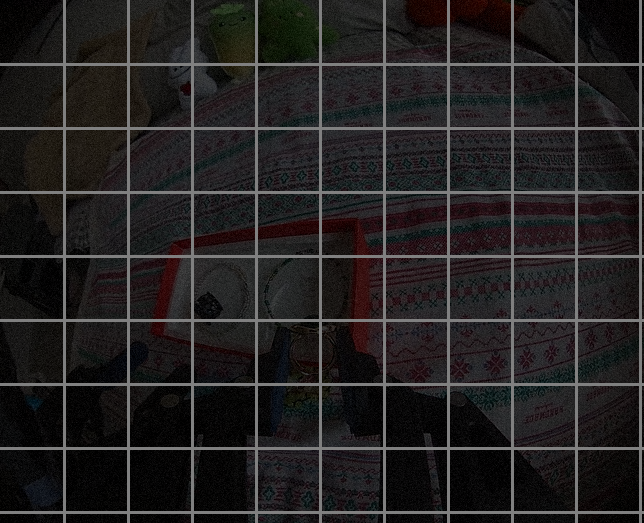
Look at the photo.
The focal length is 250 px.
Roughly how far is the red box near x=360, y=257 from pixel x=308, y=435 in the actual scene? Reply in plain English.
~0.135 m

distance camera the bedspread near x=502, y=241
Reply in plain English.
Roughly 0.157 m from the viewpoint.

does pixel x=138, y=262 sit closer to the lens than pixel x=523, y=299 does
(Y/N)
N

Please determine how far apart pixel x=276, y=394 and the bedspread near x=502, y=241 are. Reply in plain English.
About 0.196 m, straight-line.

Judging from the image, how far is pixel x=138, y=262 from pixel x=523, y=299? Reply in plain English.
About 0.461 m, straight-line.

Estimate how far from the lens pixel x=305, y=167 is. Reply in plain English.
Estimated at 0.249 m.

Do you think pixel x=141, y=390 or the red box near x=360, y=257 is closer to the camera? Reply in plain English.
Going with the red box near x=360, y=257.

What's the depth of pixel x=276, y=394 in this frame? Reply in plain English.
Depth: 0.078 m.

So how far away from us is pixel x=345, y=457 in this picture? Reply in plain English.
Roughly 0.145 m from the viewpoint.

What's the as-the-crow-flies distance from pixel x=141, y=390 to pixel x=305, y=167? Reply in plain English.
It's about 0.327 m.

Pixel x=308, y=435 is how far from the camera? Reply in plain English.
It's 0.156 m away.

